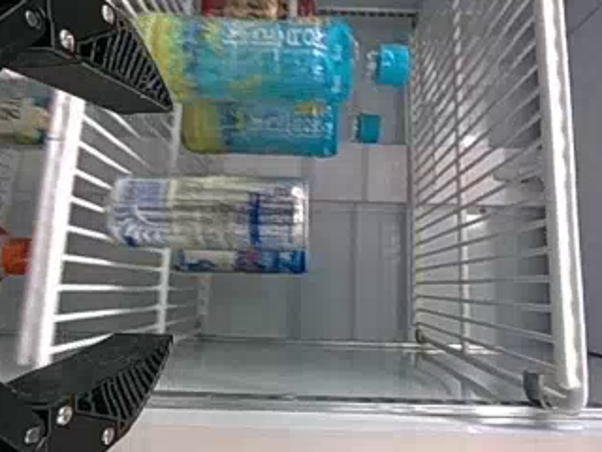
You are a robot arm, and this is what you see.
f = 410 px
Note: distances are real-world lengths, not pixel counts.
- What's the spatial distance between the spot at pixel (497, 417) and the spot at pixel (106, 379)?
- 0.211 meters.
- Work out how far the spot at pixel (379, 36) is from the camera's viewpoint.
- 0.594 meters.
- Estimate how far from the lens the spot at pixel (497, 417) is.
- 0.230 meters.
